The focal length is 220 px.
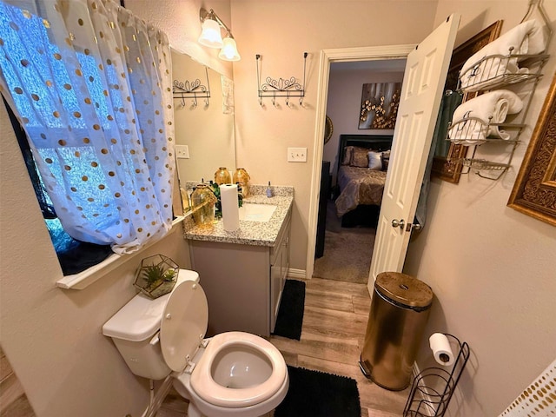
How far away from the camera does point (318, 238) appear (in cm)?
266

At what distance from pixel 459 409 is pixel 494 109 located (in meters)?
1.34

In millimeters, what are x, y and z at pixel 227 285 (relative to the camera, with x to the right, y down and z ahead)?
(-352, 532, 1539)

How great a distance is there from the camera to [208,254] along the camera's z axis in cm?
148

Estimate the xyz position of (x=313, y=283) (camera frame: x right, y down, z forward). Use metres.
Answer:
(0.37, 0.79, 2.33)

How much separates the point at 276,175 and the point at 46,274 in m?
1.69

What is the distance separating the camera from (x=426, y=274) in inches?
56.5

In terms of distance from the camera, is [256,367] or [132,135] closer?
[132,135]

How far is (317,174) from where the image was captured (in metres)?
2.04

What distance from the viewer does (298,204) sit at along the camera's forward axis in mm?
2191

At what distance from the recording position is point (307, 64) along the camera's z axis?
180 centimetres

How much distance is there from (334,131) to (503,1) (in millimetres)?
3875

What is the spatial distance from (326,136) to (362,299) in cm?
342

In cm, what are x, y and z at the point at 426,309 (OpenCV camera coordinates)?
(80, 55, 120)

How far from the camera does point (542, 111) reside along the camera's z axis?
738mm

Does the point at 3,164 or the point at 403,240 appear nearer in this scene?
the point at 3,164

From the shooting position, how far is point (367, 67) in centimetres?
425

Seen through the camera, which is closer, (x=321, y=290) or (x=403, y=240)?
(x=403, y=240)

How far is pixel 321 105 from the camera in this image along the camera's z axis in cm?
187

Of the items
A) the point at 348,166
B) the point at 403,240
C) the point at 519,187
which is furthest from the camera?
the point at 348,166

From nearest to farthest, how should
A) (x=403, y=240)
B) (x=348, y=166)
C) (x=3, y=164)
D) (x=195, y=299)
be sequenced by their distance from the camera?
(x=3, y=164), (x=195, y=299), (x=403, y=240), (x=348, y=166)

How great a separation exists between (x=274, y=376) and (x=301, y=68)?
2.09 m

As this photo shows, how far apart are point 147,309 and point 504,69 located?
1707 millimetres
